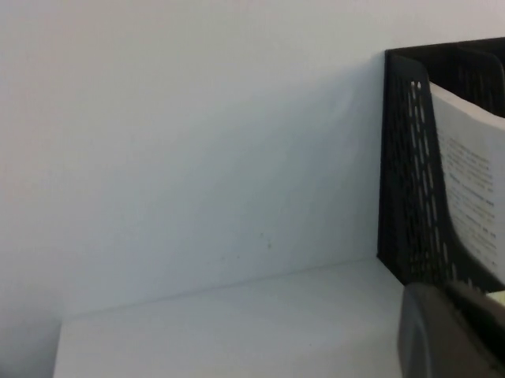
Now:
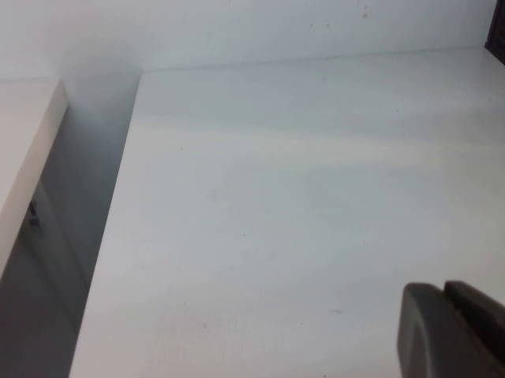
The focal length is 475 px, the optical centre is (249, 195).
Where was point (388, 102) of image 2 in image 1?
[301, 332]
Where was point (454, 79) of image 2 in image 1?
[355, 297]
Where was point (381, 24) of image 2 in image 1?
[285, 249]
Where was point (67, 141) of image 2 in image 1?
out of view
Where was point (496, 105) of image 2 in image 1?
[395, 327]
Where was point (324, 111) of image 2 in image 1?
[244, 349]
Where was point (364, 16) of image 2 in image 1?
[270, 244]
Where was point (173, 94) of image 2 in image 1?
[95, 345]
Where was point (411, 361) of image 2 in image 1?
on the gripper
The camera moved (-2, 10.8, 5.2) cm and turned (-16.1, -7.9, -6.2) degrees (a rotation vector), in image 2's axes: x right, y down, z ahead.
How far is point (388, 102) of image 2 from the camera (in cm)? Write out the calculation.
Same point in image 1: (301, 332)
Lens distortion: small
Without the rotation = (301, 332) rotated by (16.1, 7.9, 6.2) degrees = (358, 205)
Parallax in y = 205 - 102 = 103 px
Pixels from centre = 205 - 195 = 10 px
Depth = (focal length * move down - pixels from centre * move ahead) / parallax = (475 * 10.8 - 10 * 5.2) / 103 = (5130 - 52) / 103 = 5078 / 103 = 49.3 cm
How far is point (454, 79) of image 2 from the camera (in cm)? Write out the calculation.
Same point in image 1: (355, 297)
Lens distortion: small
Without the rotation = (355, 297) rotated by (16.1, 7.9, 6.2) degrees = (418, 178)
Parallax in y = 178 - 79 = 99 px
Pixels from centre = 178 - 195 = -17 px
Depth = (focal length * move down - pixels from centre * move ahead) / parallax = (475 * 10.8 - (-17) * 5.2) / 99 = (5130 - (-88.4)) / 99 = 5218.4 / 99 = 52.7 cm
